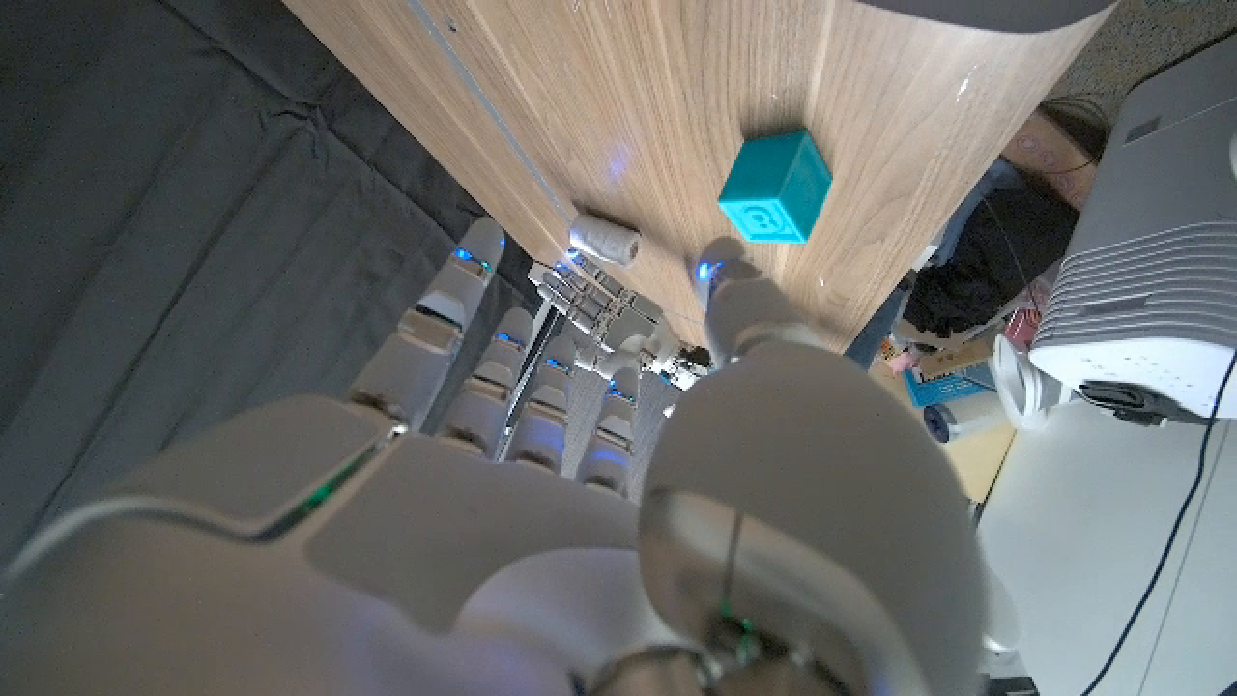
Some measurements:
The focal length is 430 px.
**Question:** narrower than 13cm, the teal block?
a: No b: Yes
**Answer:** b

**Question:** distance from camera to the teal block?
a: 30.8cm b: 43.8cm
**Answer:** a

